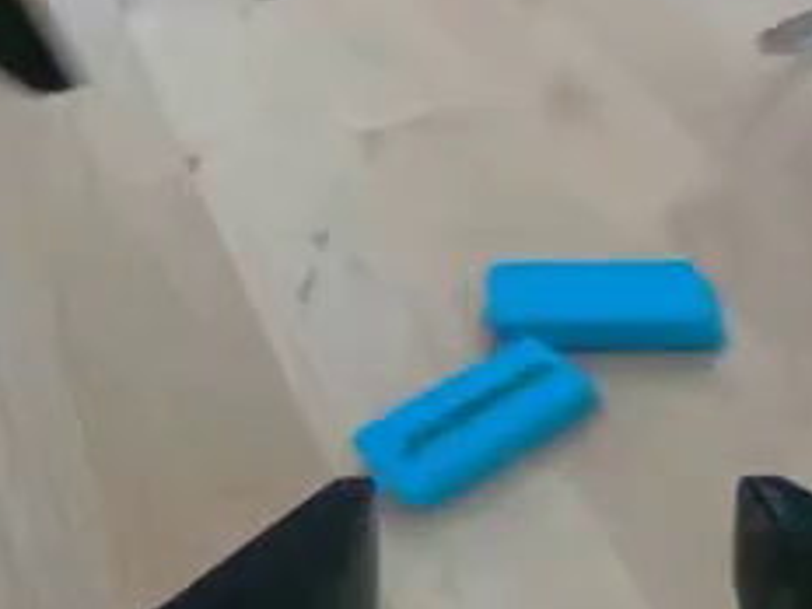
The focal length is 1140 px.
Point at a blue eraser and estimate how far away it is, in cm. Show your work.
Position in the image: (498, 407)
Opposite edges: (453, 378), (503, 463)
Apparent span = √((503 - 453)² + (463 - 378)²) = 99 px
True span ≈ 2.2 cm
Depth = focal length × true span / apparent span = 1140 × 2.2 / 99 = 25.3 cm
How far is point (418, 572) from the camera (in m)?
0.230
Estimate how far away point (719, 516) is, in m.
0.240
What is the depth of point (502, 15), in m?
0.385
